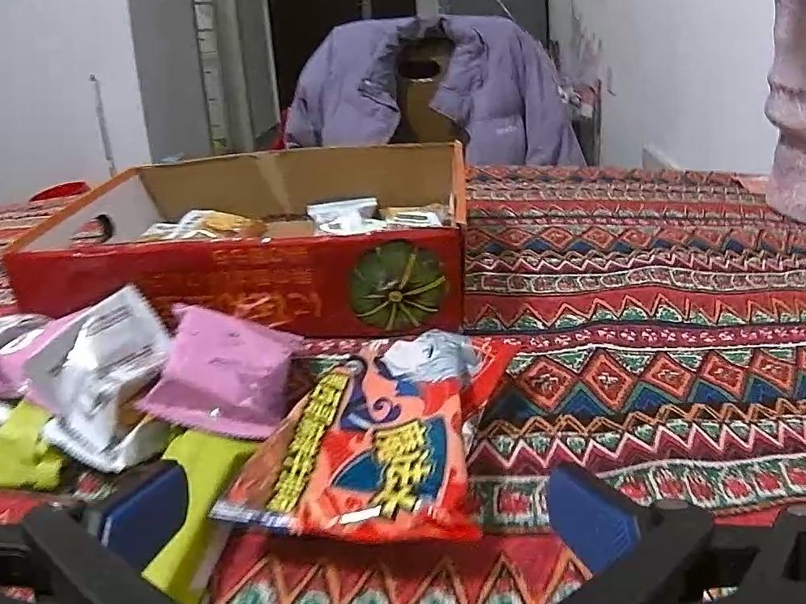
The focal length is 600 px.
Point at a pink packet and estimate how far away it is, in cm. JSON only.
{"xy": [222, 383], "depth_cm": 28.0}
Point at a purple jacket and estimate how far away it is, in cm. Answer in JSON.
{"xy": [496, 91], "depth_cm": 116.0}
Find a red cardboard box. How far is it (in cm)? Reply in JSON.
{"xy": [303, 280], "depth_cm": 35.1}
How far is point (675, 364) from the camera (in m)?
0.32
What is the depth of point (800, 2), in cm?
39.8
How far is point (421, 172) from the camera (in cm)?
53.7
